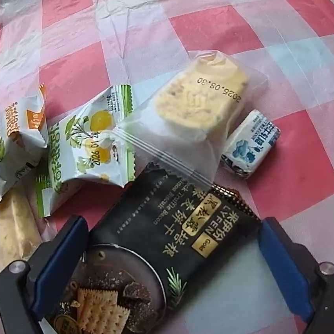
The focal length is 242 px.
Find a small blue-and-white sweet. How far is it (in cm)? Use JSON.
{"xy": [250, 144], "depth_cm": 11.7}
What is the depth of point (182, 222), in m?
0.11
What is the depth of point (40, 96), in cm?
14.0
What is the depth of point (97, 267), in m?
0.10
